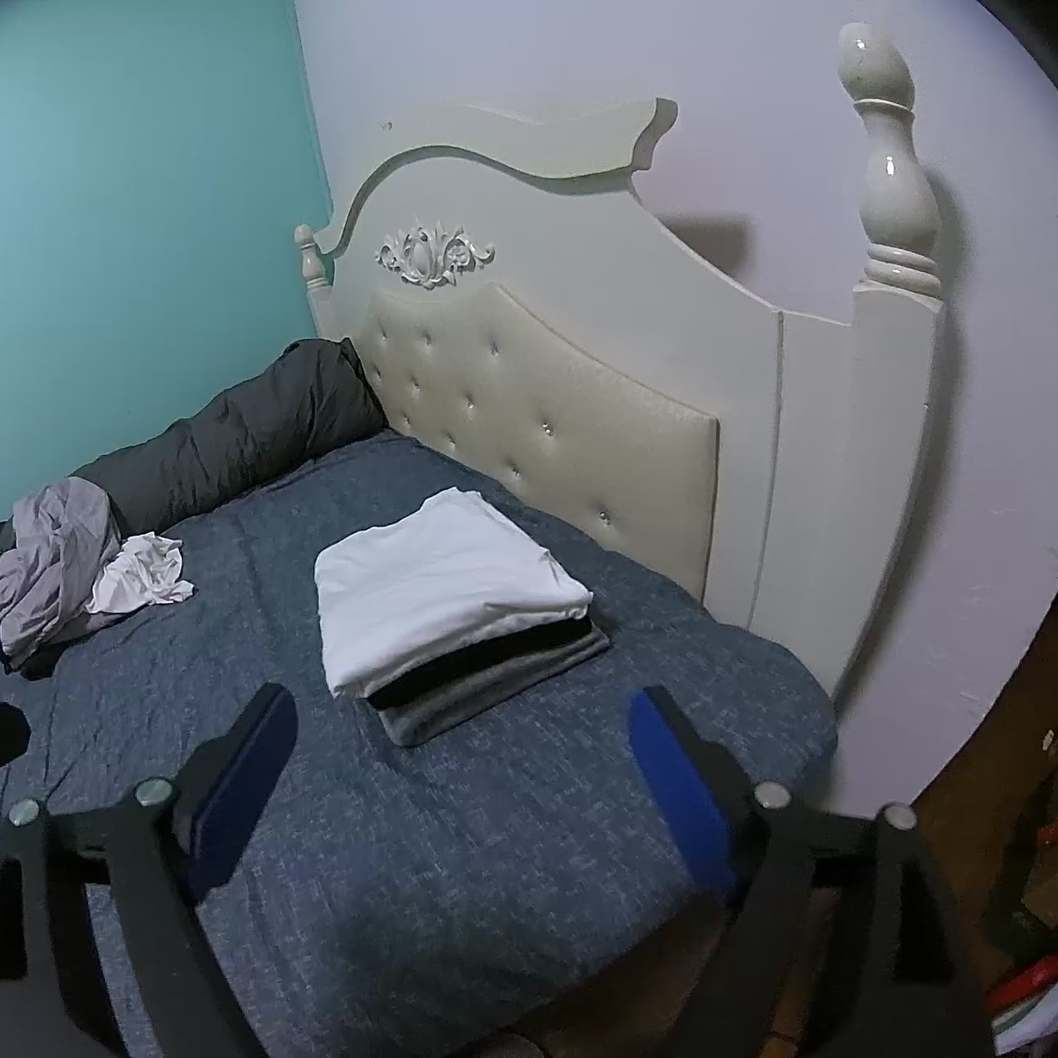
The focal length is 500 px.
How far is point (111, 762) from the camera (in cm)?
50.8
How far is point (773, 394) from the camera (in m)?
0.337
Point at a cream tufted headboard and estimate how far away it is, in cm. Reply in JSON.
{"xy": [529, 325], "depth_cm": 54.8}
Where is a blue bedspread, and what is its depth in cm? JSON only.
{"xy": [407, 902], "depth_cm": 34.4}
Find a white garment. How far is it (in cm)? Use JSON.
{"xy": [448, 578], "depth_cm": 49.3}
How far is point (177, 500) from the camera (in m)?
1.009
